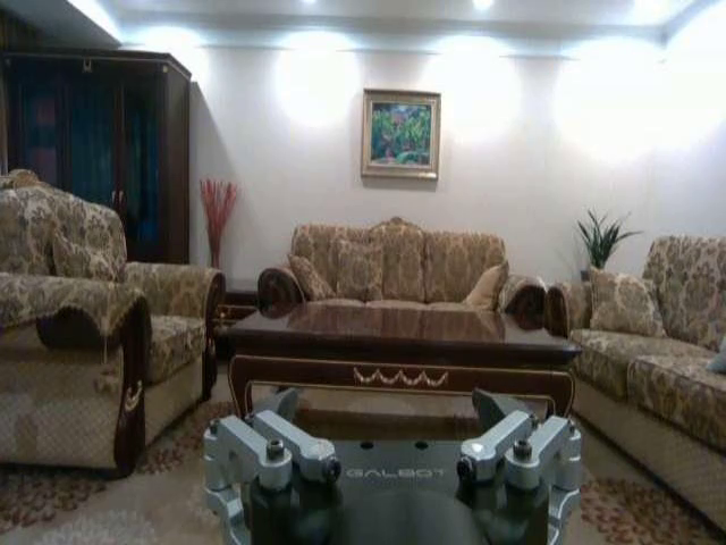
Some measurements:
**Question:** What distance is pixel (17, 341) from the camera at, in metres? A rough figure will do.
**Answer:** 1.44m

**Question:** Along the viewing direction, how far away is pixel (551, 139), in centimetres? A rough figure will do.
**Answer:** 357cm

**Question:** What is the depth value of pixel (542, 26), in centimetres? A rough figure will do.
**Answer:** 346cm

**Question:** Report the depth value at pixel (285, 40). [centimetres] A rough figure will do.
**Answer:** 362cm

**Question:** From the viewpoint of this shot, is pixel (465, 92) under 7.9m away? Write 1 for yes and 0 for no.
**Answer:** 1

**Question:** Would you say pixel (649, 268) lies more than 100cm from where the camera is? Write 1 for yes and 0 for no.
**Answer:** 1

